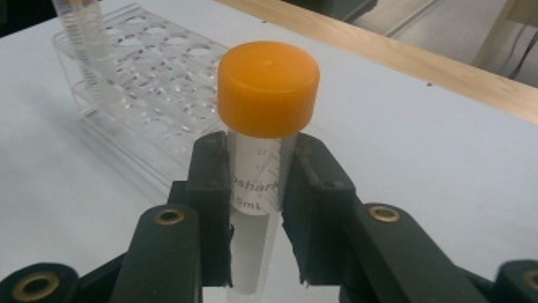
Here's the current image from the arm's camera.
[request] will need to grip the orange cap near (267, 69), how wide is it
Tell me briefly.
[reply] It's about 0.7 inches across.
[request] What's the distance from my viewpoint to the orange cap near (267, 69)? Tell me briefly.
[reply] The orange cap near (267, 69) sits about 2.4 inches away.
